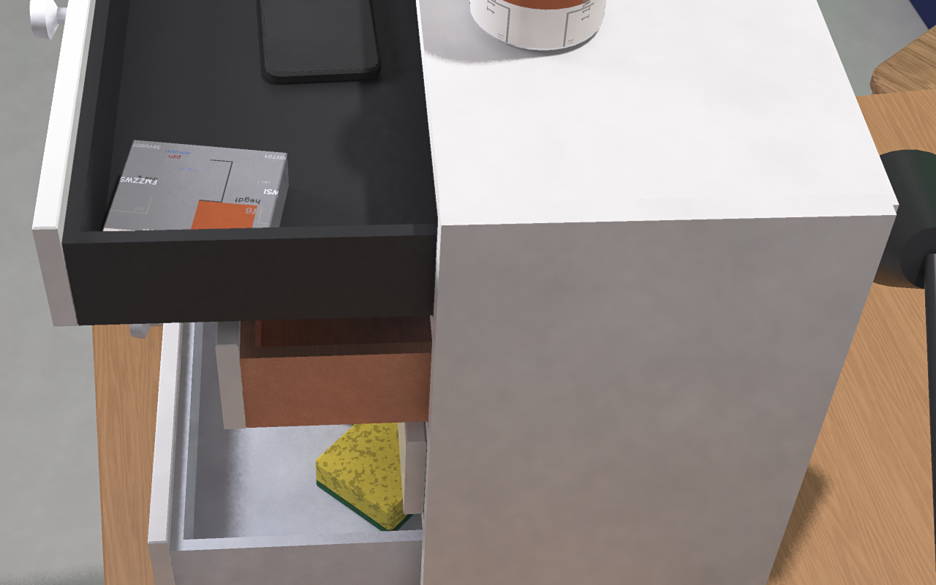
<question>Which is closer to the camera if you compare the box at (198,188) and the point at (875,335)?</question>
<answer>the box at (198,188)</answer>
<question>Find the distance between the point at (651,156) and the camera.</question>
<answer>0.757m</answer>
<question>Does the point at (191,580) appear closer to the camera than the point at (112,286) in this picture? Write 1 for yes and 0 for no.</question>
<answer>0</answer>
